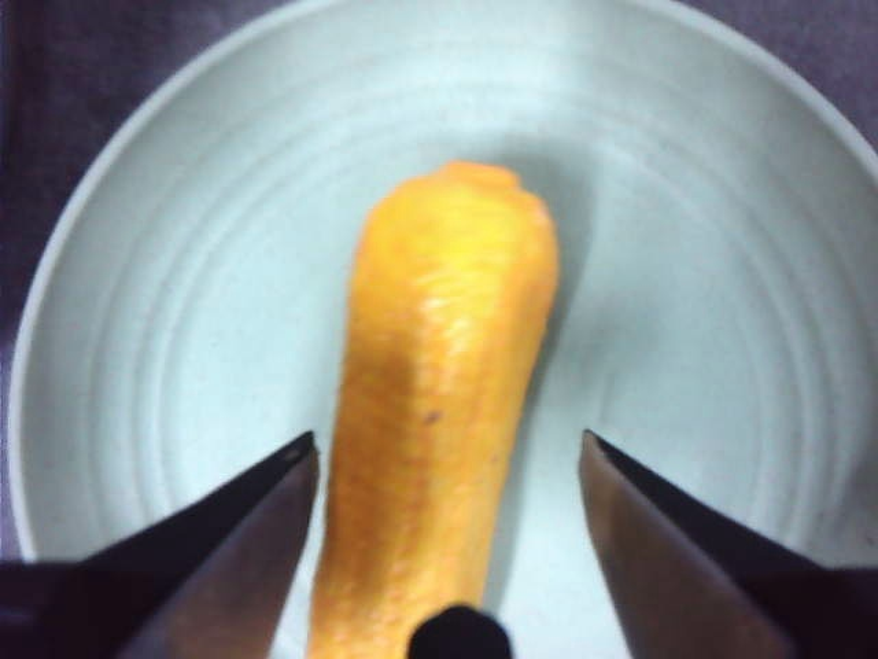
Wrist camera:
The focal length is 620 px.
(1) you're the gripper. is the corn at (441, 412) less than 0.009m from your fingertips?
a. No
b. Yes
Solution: a. No
